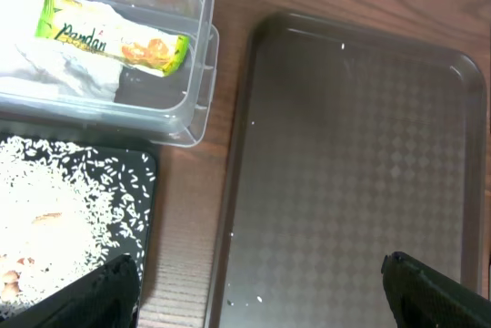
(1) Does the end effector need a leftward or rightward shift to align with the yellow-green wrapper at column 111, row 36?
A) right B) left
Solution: B) left
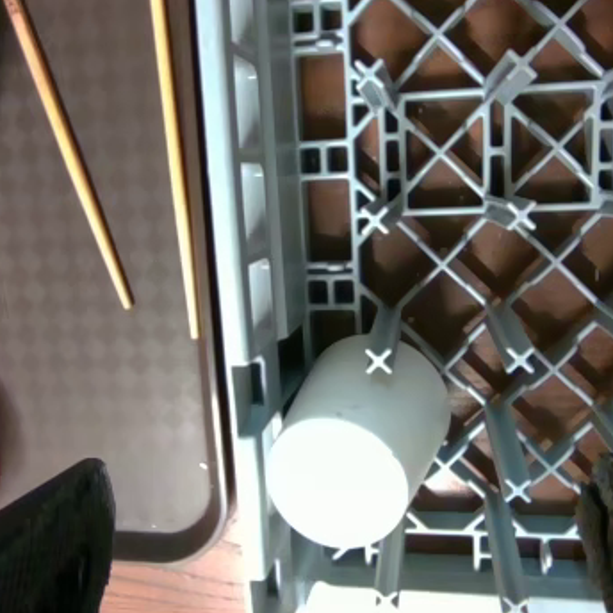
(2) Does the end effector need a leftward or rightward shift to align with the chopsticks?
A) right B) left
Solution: B) left
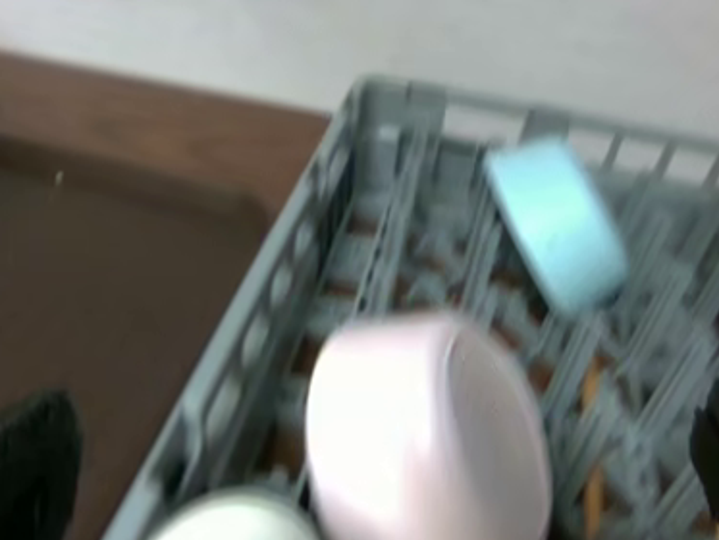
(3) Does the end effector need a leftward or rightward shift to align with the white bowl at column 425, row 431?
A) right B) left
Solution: A) right
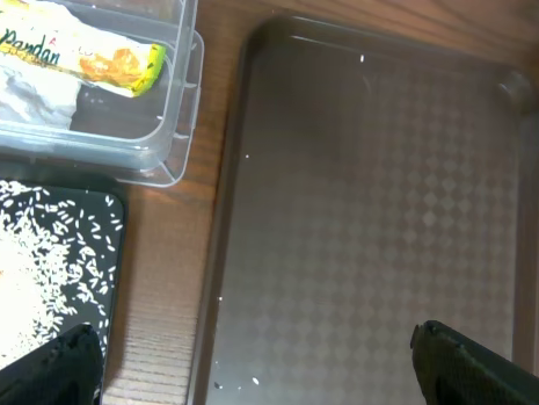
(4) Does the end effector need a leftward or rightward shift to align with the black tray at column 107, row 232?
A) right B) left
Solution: B) left
